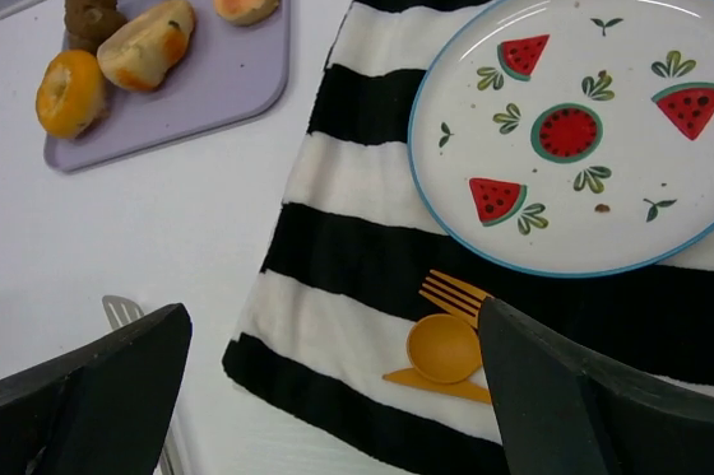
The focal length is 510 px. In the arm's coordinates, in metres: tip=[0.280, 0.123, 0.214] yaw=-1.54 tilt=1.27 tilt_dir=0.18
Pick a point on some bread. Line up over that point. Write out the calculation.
Bread: at (144, 46)
Spot straight below the gripper: (468, 374)
Gap right in the picture ≈ -0.250 m
Gap up in the picture ≈ 0.294 m
Picture right, in the arm's axes = (cos(yaw), sin(yaw)) = (cos(-1.54), sin(-1.54)) = (0.031, -1.000)
Picture up, in the arm's axes = (-sin(yaw), cos(yaw)) = (1.000, 0.031)
Move = gap right · picture right + gap up · picture up = -0.250 · (0.031, -1.000) + 0.294 · (1.000, 0.031) = (0.286, 0.259) m
Goal = tip + move = (0.280, 0.123) + (0.286, 0.259) = (0.566, 0.382) m
Distance to move = √(0.286² + 0.259²) = 0.386 m
Already lined up (within 0.02 m)? 0.386 ≥ 0.02, so no
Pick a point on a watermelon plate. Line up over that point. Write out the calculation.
Watermelon plate: at (415, 129)
Spot straight below the gripper: (468, 374)
Gap right in the picture ≈ -0.018 m
Gap up in the picture ≈ 0.164 m
Picture right, in the arm's axes = (cos(yaw), sin(yaw)) = (cos(-1.54), sin(-1.54)) = (0.031, -1.000)
Picture up, in the arm's axes = (-sin(yaw), cos(yaw)) = (1.000, 0.031)
Move = gap right · picture right + gap up · picture up = -0.018 · (0.031, -1.000) + 0.164 · (1.000, 0.031) = (0.163, 0.023) m
Goal = tip + move = (0.280, 0.123) + (0.163, 0.023) = (0.443, 0.146) m
Distance to move = √(0.163² + 0.023²) = 0.165 m
Already lined up (within 0.02 m)? 0.165 ≥ 0.02, so no
